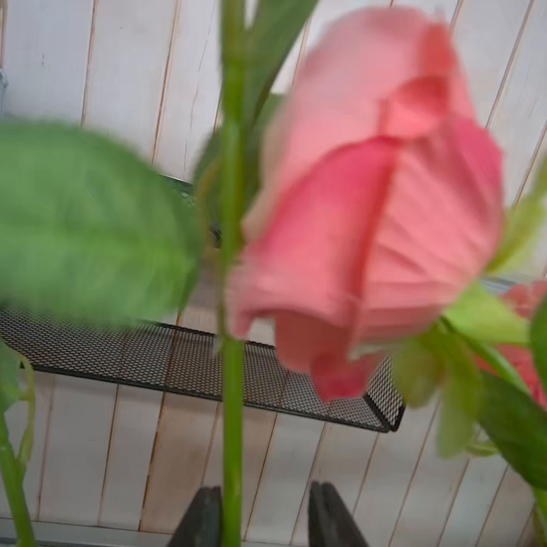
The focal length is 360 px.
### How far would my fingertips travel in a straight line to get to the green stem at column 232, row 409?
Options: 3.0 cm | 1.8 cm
3.0 cm

